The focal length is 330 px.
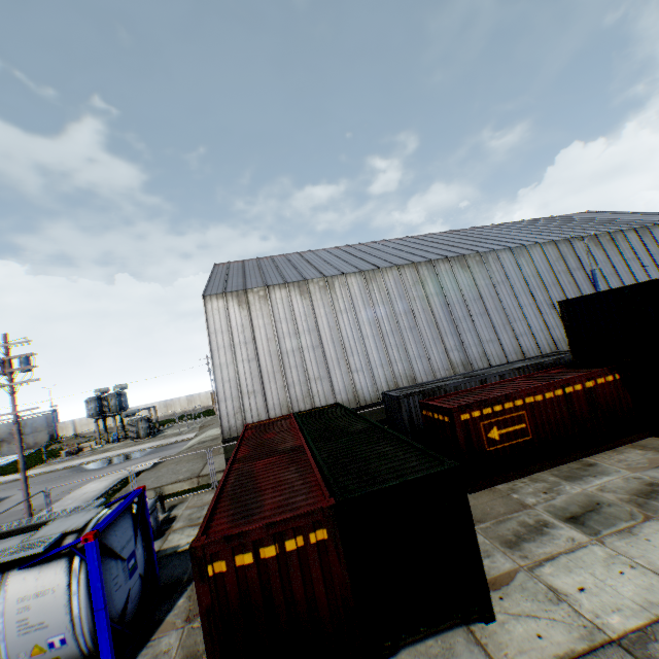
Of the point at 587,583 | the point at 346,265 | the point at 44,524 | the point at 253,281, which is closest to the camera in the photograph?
the point at 587,583

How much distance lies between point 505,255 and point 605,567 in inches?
959

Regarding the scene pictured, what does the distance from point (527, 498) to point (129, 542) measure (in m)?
11.5

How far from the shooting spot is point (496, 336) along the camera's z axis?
24.5m

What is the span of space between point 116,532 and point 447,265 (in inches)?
993

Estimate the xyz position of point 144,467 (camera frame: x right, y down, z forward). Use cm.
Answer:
(-1441, 1080, 2569)

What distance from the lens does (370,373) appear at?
22.3 meters

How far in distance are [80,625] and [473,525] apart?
825cm

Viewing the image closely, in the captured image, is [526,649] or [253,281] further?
[253,281]

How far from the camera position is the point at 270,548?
5.82 m

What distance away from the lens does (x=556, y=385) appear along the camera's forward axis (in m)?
12.6

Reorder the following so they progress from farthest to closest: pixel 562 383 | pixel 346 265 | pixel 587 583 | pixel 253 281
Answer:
pixel 346 265 > pixel 253 281 > pixel 562 383 > pixel 587 583

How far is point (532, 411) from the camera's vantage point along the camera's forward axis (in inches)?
484

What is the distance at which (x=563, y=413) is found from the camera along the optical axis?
492 inches

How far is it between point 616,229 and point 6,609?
42.6 metres

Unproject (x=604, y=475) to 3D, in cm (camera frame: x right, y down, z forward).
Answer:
(910, 481, 1088)

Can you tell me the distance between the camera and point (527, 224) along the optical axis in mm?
37406

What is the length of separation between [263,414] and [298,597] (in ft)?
50.0

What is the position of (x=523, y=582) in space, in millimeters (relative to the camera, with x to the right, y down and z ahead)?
(4245, 5529, 7207)

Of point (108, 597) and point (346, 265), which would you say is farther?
point (346, 265)

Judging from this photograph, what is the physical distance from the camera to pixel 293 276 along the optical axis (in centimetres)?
2538

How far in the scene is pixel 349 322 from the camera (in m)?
23.4

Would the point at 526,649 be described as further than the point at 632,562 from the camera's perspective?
No
